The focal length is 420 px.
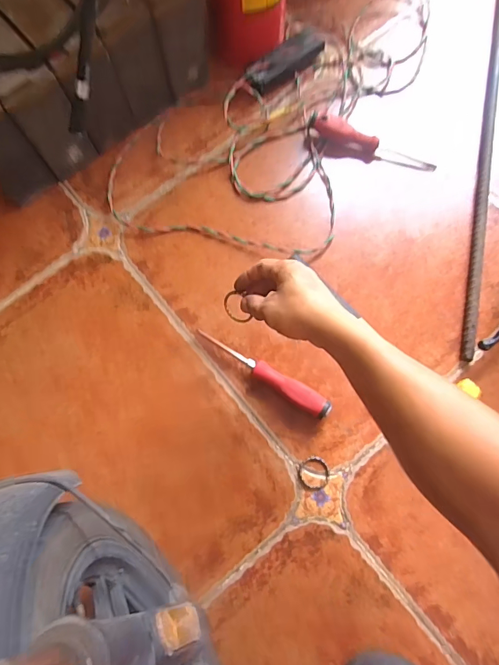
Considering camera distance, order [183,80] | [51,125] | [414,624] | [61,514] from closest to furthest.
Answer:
[61,514] → [414,624] → [51,125] → [183,80]

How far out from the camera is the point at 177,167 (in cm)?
66.3

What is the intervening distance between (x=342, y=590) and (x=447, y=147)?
663mm

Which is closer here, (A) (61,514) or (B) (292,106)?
(A) (61,514)

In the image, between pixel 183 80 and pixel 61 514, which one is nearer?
pixel 61 514

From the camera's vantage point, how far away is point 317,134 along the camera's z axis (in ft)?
2.163

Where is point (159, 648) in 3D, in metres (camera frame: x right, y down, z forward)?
(-0.053, 0.188, 0.248)

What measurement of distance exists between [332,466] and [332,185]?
414 mm

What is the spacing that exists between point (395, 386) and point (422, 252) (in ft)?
1.181

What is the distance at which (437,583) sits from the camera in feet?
1.655

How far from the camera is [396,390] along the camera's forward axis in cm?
33.3

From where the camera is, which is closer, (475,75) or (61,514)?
(61,514)

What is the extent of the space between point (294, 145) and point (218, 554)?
23.84 inches

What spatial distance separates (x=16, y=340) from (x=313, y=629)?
54.5 cm

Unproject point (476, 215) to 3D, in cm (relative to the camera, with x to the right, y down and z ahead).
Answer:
(33.9, -17.5, 62.2)

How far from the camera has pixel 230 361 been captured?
23.03 inches

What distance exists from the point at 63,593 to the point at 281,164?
0.610m

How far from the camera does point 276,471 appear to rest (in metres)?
0.551

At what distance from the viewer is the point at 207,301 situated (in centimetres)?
61.3

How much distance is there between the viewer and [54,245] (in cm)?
63.5

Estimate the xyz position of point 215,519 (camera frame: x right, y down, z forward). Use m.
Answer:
(-0.043, 0.238, 0.529)

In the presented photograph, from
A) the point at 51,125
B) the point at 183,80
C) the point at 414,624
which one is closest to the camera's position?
the point at 414,624

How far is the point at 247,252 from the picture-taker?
62.5 centimetres
